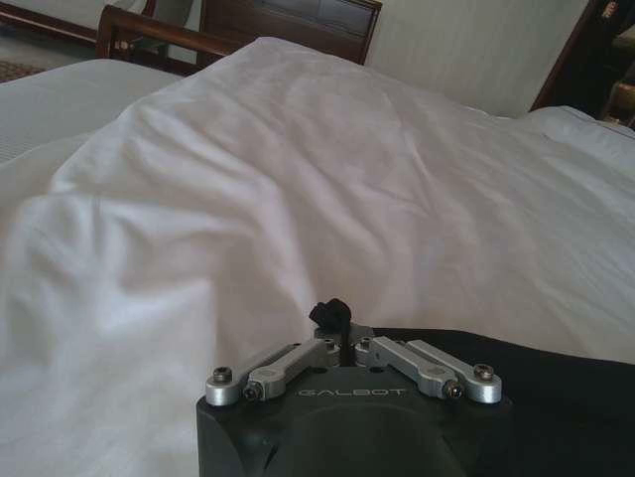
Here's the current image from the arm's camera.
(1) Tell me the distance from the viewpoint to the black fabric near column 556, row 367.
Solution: 25.4 centimeters
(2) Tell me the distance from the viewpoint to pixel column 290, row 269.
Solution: 26.6 centimeters
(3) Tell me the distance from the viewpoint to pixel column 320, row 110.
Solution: 68.8 centimeters
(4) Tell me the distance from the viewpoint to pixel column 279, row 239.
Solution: 29.4 centimeters
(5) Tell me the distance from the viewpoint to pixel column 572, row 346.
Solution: 31.1 centimeters
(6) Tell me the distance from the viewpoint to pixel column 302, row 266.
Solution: 27.1 centimeters
